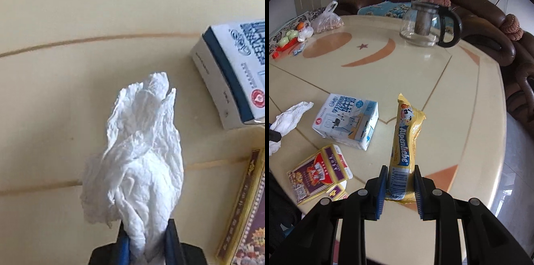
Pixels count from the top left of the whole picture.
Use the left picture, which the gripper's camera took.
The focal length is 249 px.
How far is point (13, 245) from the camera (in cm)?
15.0
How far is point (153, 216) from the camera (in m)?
0.113
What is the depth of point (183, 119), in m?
0.171
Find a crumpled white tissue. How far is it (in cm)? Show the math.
Pixel: (138, 158)
Edges: (81, 200), (171, 215)
Span in pixels = √((171 − 81)² + (215 − 200)²) = 91 px
Physical span ≈ 4.6 cm
Distance = focal length × physical span ÷ span in pixels = 249 × 4.6 ÷ 91 = 12.6 cm
